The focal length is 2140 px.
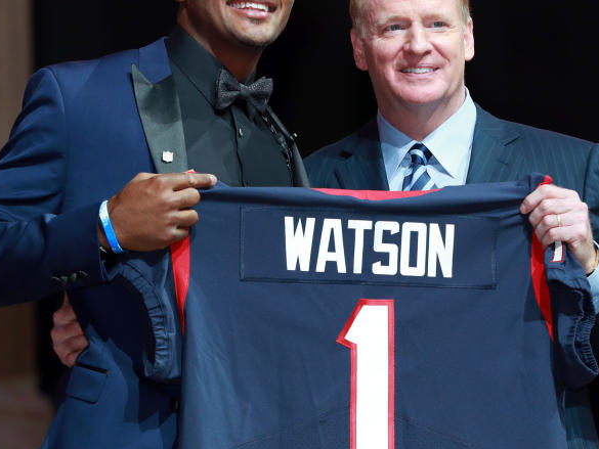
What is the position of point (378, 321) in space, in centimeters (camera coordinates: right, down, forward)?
(16, 19, 421)

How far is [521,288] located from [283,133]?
1.16 metres

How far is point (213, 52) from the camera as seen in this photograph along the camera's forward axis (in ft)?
16.2

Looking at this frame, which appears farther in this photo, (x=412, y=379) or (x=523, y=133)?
(x=523, y=133)

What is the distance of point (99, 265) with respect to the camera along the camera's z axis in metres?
3.97

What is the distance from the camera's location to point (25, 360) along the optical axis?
9.11 meters

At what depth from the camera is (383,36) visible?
16.4 ft

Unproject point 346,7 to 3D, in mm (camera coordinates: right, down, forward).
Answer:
(188, -866, 8530)

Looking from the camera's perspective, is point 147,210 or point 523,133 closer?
point 147,210

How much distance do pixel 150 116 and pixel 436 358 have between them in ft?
2.62

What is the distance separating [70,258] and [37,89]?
594 mm

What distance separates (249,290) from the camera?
13.8 ft

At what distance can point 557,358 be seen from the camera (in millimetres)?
4205

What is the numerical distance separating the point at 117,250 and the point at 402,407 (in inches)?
25.5

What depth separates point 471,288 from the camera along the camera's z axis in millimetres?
4230

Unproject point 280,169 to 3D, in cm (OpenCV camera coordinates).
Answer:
(-5, -13, 500)

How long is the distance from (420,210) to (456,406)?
389 millimetres

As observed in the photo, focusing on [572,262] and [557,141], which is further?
[557,141]

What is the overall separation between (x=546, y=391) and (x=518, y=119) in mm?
4560

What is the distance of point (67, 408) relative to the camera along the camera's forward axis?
14.0ft

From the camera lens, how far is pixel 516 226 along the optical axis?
4.21 m
